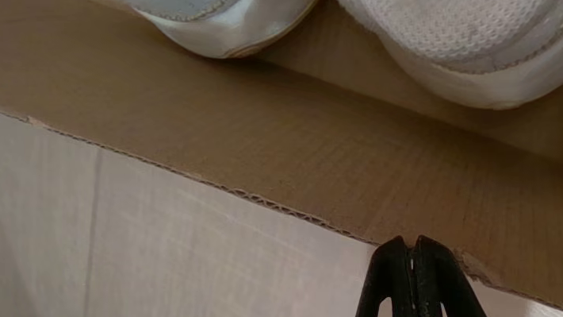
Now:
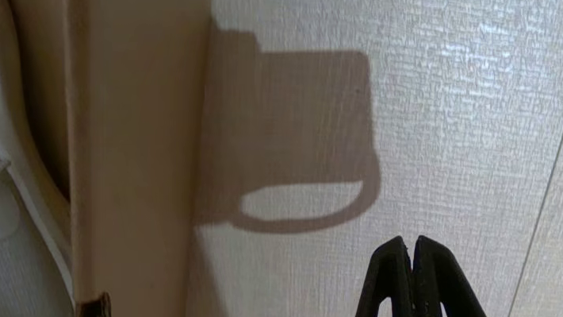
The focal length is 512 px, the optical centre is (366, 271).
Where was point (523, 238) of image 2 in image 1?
out of view
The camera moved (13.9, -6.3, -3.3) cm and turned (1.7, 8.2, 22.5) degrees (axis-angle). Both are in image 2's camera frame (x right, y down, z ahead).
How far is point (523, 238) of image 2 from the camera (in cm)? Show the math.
In image 1: out of view, so can't triangulate
Depth by eye ≈ 23.5 cm
